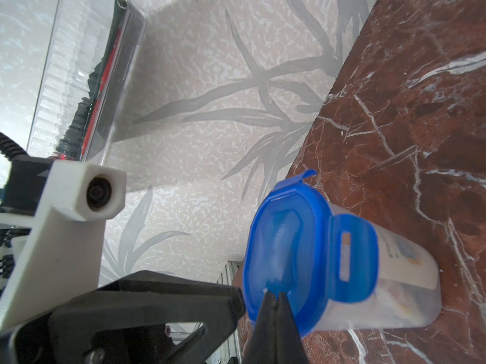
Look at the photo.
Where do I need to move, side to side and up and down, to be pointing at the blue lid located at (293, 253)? Right by 1.1 cm, up by 0.1 cm
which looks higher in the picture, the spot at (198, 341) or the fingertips The fingertips
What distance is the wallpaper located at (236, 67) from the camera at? About 40.0 cm
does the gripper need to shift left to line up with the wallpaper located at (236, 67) Yep
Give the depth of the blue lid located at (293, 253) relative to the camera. About 11.9 cm
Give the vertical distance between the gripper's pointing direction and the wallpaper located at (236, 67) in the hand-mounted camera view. Up by 9.8 cm
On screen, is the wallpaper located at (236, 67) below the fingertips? Nope
